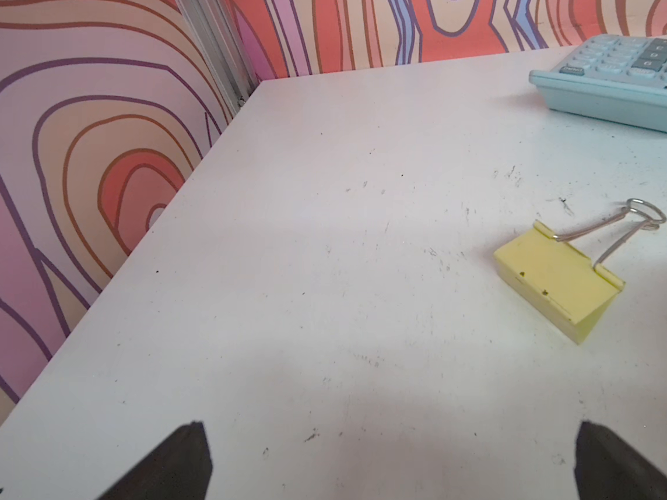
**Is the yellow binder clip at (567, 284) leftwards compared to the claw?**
No.

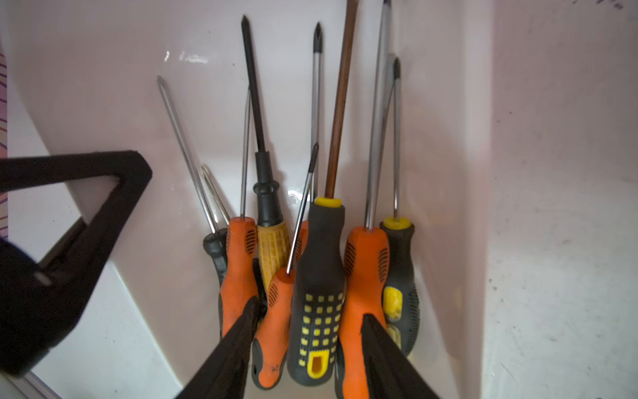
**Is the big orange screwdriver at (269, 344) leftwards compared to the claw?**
Yes.

